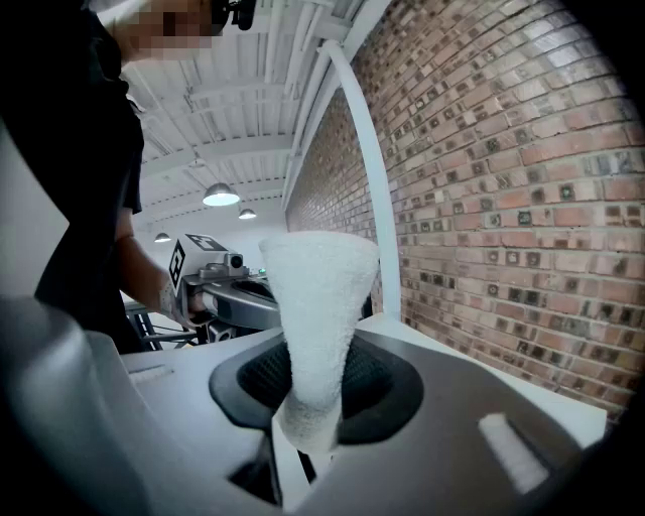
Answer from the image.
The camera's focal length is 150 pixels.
1. Kindly provide the distance between the spot at pixel 277,182 and the spot at pixel 295,240. Answer in centimetres. Return JSON.
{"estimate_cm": 410.1}
2. How do the spot at pixel 388,150 and the cloth compare, which is closer to the camera? Return JSON.
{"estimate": "cloth"}
